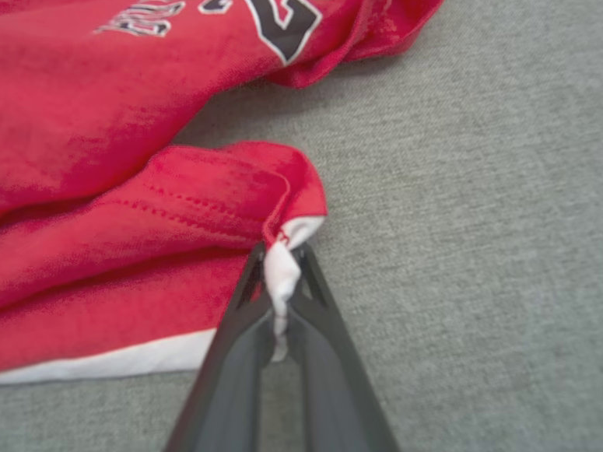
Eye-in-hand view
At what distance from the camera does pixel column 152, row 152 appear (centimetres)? 9.1cm
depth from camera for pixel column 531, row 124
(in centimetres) 11.5cm
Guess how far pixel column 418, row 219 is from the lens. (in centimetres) 10.3cm
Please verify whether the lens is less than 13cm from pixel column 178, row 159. yes
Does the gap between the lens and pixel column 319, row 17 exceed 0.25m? no
